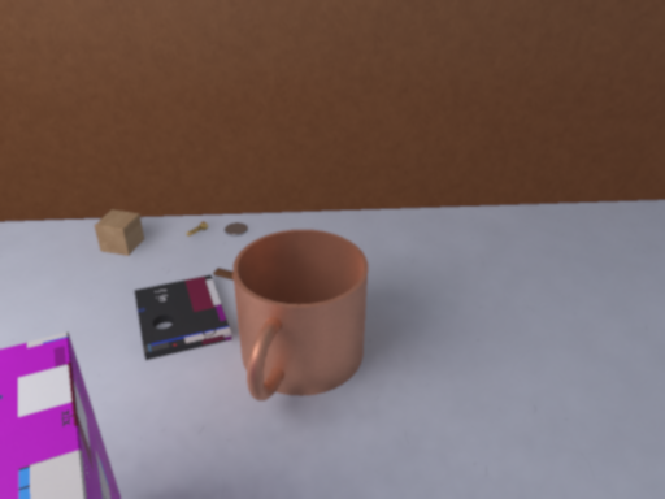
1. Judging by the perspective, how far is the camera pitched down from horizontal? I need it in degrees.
34
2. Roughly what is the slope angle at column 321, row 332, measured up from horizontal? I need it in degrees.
90
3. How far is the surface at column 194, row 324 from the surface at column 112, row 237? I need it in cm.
14.1
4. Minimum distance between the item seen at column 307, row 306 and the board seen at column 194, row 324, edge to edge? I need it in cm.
1.0
